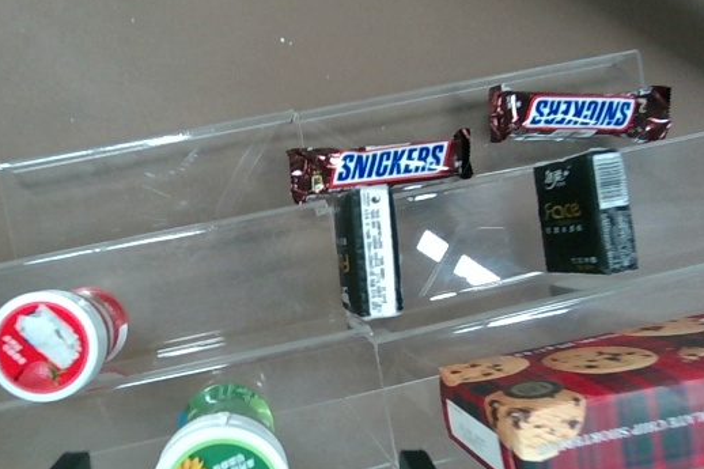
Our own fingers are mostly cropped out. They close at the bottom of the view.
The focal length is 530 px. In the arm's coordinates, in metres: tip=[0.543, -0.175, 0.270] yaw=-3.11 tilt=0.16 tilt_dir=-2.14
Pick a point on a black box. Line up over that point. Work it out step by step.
Black box: pixel (583, 207)
Spot straight below the gripper: (243, 374)
Offset right in the image: about 0.204 m
Offset up in the image: about 0.091 m
Image right, in the arm's axes = (cos(yaw), sin(yaw)) = (cos(-3.11), sin(-3.11)) = (-1.000, -0.032)
Image up, in the arm's axes = (-sin(yaw), cos(yaw)) = (0.032, -1.000)
Move = offset right * image right + offset up * image up = 0.204 * (-1.000, -0.032) + 0.091 * (0.032, -1.000) = (-0.201, -0.098) m
New position = tip + move = (0.543, -0.175) + (-0.201, -0.098) = (0.342, -0.273) m
Distance to move = sqrt((-0.201)^2 + (-0.098)^2) = 0.224 m
Lined up to begin with (within 0.02 m)? 0.224 >= 0.02, so no
